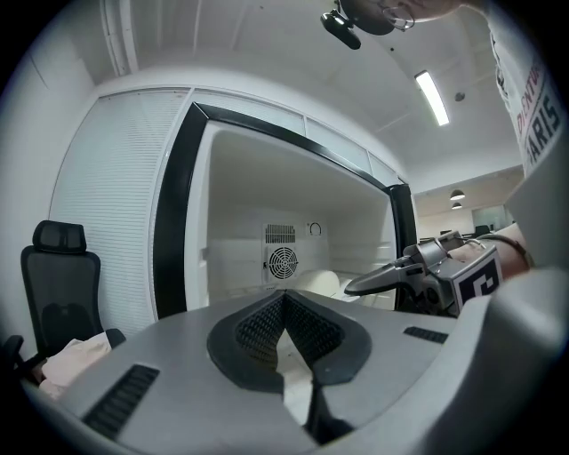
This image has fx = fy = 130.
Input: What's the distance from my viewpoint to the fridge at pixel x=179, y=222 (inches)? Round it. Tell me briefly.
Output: 3 inches, roughly.
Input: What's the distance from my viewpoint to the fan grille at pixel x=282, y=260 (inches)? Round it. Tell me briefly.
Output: 13 inches, roughly.
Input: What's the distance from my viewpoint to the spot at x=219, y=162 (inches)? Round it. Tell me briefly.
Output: 5 inches, roughly.
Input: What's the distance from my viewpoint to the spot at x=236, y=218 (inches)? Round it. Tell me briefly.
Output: 12 inches, roughly.
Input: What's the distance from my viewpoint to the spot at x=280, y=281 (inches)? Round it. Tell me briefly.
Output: 12 inches, roughly.
